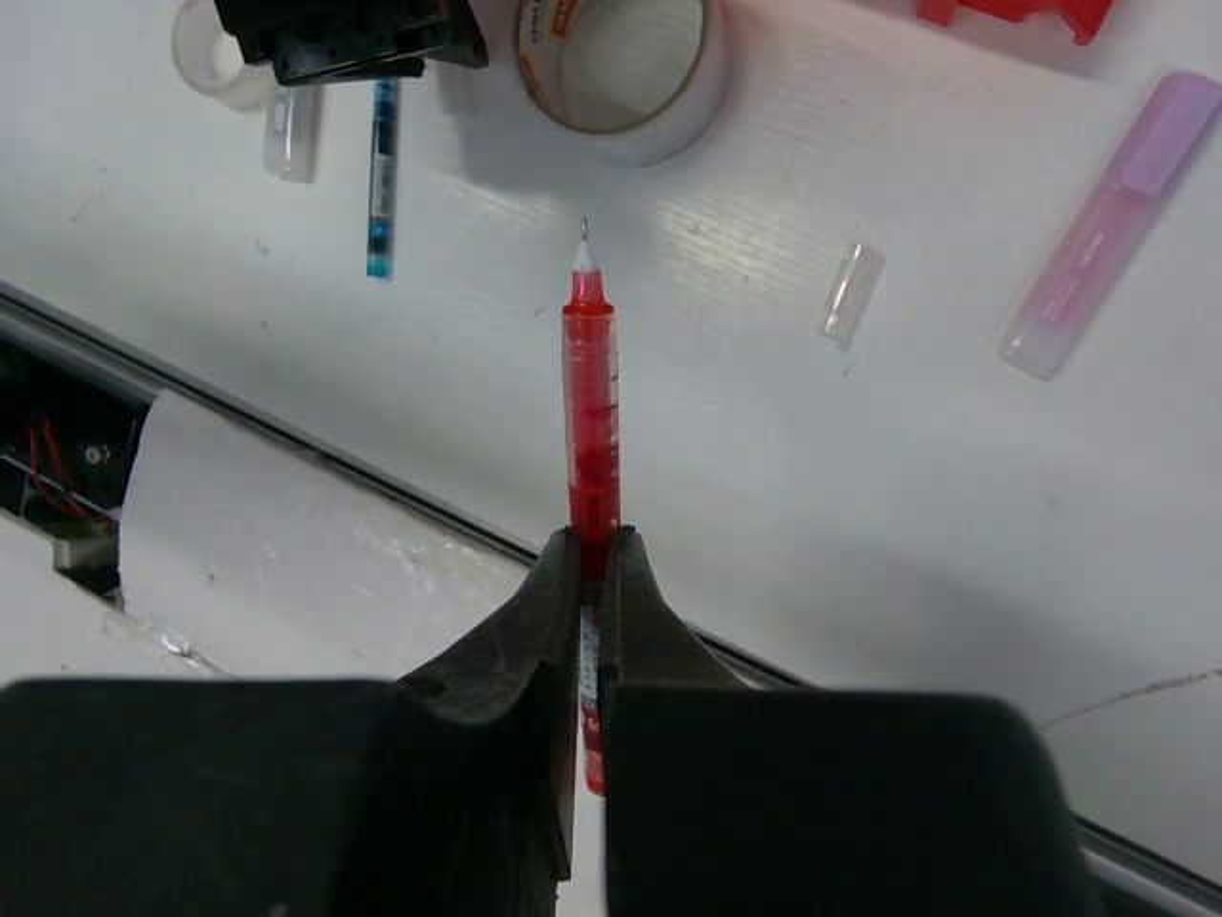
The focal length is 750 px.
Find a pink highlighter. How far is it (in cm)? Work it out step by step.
Position in the image: (1108, 220)
Endpoints: (1084, 205), (1141, 240)
Apparent size = sqrt((1141 - 1084)^2 + (240 - 205)^2) = 67 px
True size: about 2.5 cm
Distance = focal length * true size / apparent size = 750 * 2.5 / 67 = 28.0 cm
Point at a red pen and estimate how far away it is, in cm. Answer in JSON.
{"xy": [592, 402], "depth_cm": 13.0}
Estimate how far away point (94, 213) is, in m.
0.429
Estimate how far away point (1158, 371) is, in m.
0.293
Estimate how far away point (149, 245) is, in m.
0.421
